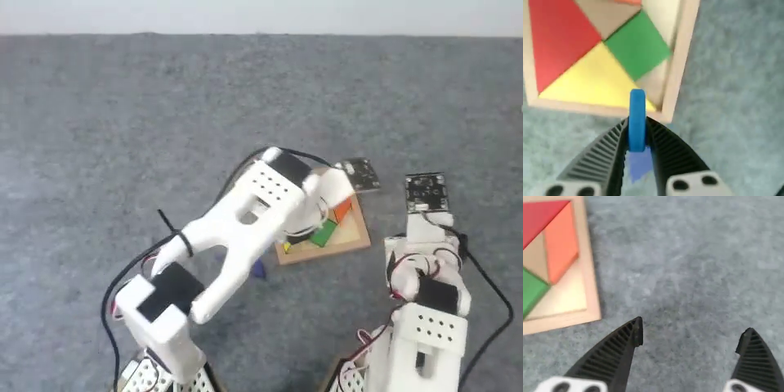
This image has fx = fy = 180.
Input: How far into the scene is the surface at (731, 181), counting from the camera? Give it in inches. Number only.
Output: 7.8
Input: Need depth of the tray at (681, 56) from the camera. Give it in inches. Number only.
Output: 5.6
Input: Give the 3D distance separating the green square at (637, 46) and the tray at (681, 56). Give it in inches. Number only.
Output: 1.4
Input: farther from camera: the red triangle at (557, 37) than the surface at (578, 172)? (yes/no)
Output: yes
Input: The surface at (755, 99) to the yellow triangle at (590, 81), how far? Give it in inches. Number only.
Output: 5.6
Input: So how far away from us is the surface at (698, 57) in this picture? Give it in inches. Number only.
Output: 5.9
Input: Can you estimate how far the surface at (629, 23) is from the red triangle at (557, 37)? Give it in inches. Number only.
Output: 2.1
